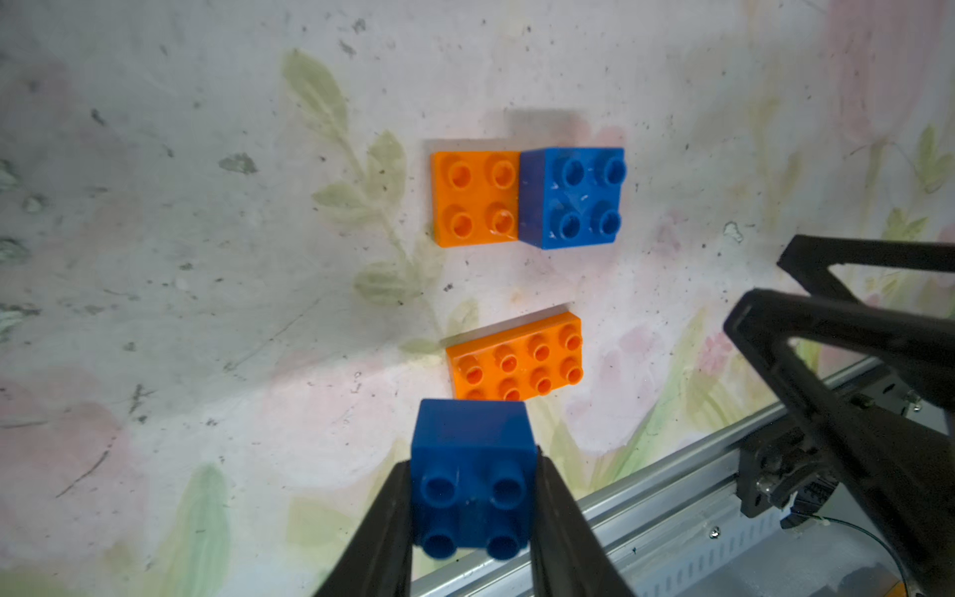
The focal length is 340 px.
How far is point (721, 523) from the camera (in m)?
0.26
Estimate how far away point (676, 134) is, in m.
0.16
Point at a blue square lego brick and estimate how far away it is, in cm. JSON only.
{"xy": [472, 444], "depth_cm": 8.3}
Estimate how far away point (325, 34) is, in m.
0.10
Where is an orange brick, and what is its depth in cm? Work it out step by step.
Pixel: (525, 361)
Edge pixels: (454, 383), (581, 345)
Apparent span = sqrt((581 - 454)^2 + (383 - 345)^2) = 133 px
Physical span ≈ 6.1 cm
Distance = focal length * physical span / apparent span = 340 * 6.1 / 133 = 15.6 cm
